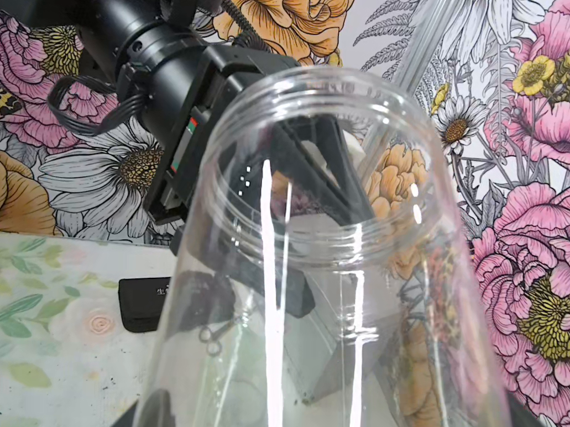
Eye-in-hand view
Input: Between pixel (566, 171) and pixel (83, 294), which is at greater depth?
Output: pixel (83, 294)
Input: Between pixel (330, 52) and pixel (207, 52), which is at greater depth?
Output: pixel (330, 52)
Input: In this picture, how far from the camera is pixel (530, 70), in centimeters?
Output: approx. 51.9 centimeters
